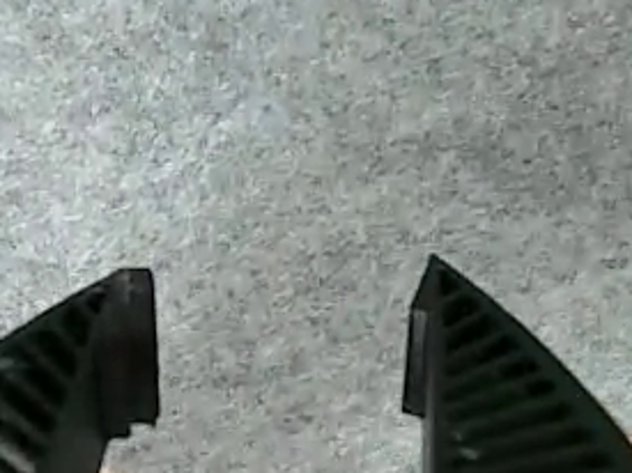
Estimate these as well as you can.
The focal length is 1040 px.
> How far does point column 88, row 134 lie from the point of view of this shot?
Approximately 0.212 m.
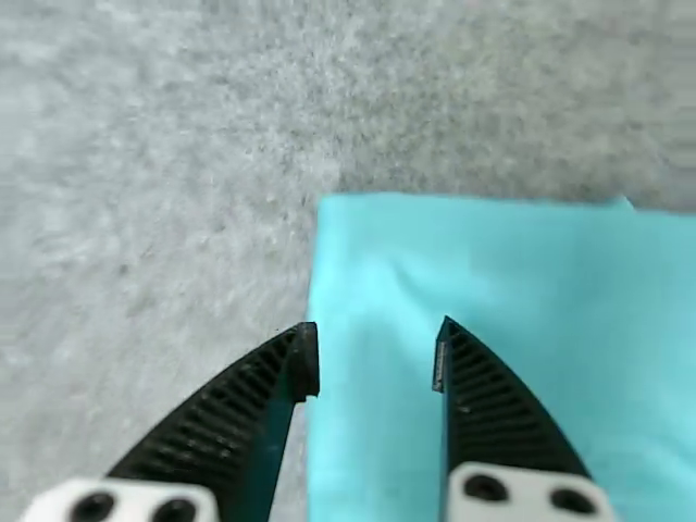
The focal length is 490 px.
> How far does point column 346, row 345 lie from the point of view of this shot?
Approximately 0.159 m.
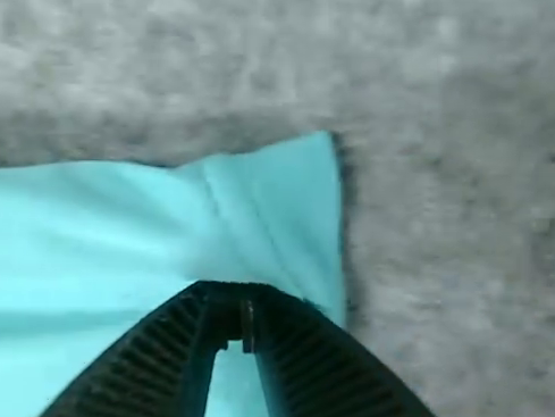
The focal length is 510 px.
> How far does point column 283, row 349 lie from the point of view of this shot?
Approximately 0.103 m.
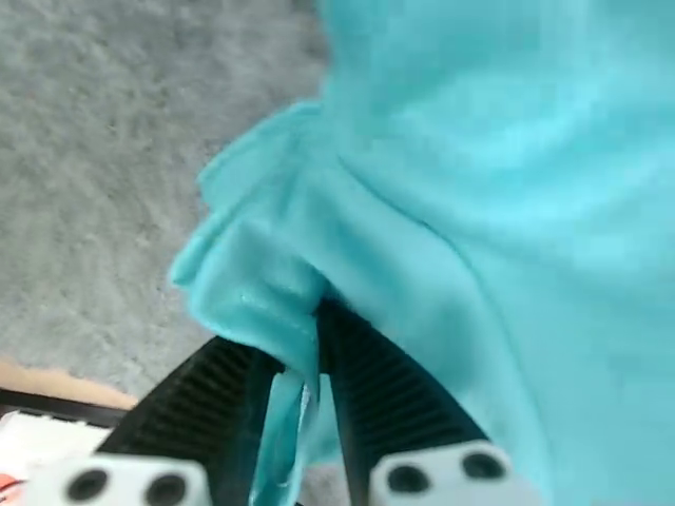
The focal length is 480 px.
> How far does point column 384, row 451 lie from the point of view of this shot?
Approximately 0.082 m.
